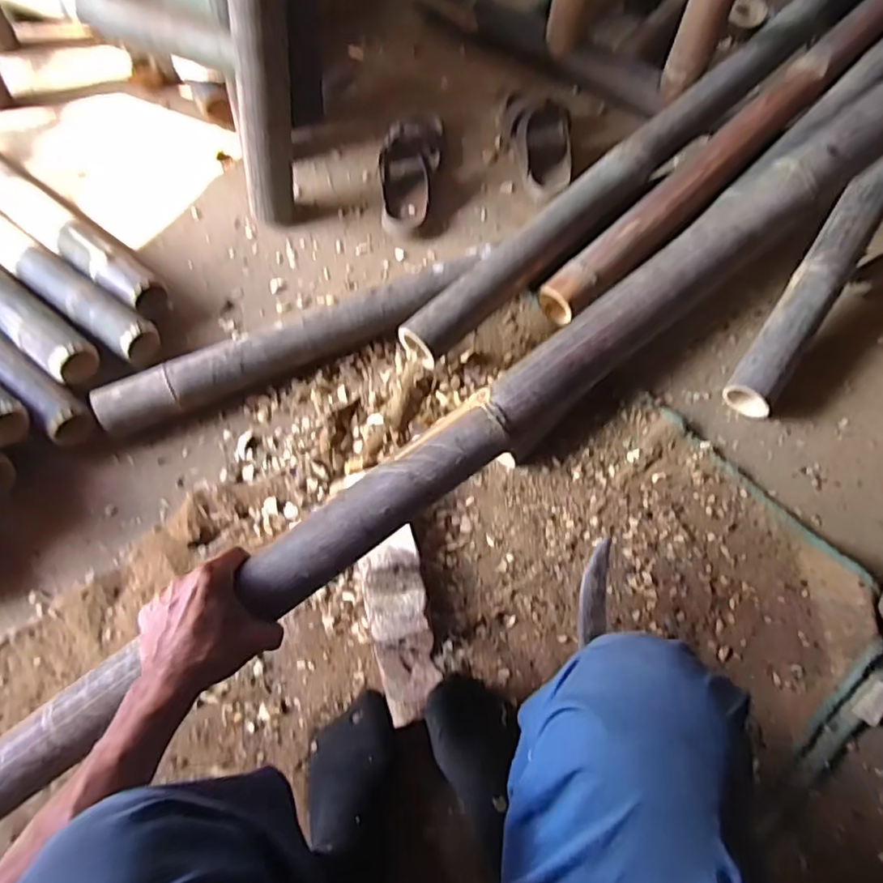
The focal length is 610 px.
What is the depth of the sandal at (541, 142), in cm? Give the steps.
Opposite edges: (534, 98), (539, 202)
True size ≈ 18.4 cm
Apparent size = √((539 − 534)² + (202 − 98)²) = 104 px
Distance = focal length × true size ÷ apparent size = 610 × 18.4 ÷ 104 = 107.9 cm
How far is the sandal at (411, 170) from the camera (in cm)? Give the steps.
Opposite edges: (424, 116), (396, 236)
True size ≈ 21.4 cm
Apparent size = √((424 − 396)² + (236 − 116)²) = 123 px
Distance = focal length × true size ÷ apparent size = 610 × 21.4 ÷ 123 = 106.1 cm
